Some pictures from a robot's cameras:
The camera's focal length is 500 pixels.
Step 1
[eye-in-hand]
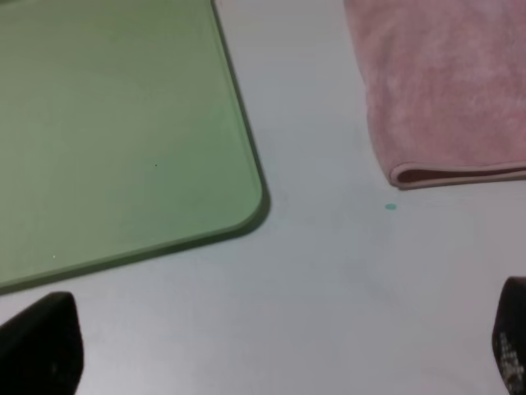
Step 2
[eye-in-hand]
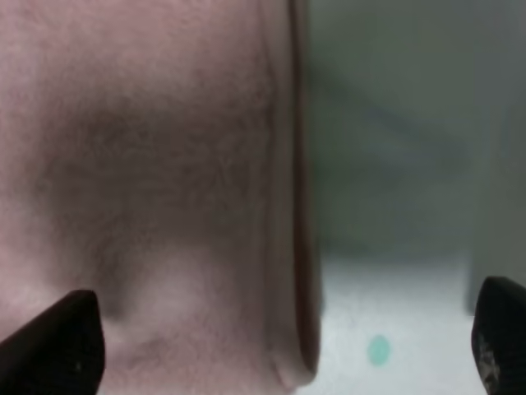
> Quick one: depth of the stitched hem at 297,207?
Maybe 131 millimeters.
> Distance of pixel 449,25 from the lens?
Roughly 114 millimeters from the viewpoint.
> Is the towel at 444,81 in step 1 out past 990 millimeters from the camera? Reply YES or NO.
NO
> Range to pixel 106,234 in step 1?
Looks like 412 millimeters.
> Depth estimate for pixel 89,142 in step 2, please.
Roughly 135 millimeters.
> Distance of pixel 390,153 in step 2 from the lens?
125 millimeters from the camera.
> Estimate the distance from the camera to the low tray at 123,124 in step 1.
The low tray at 123,124 in step 1 sits about 475 millimeters away.
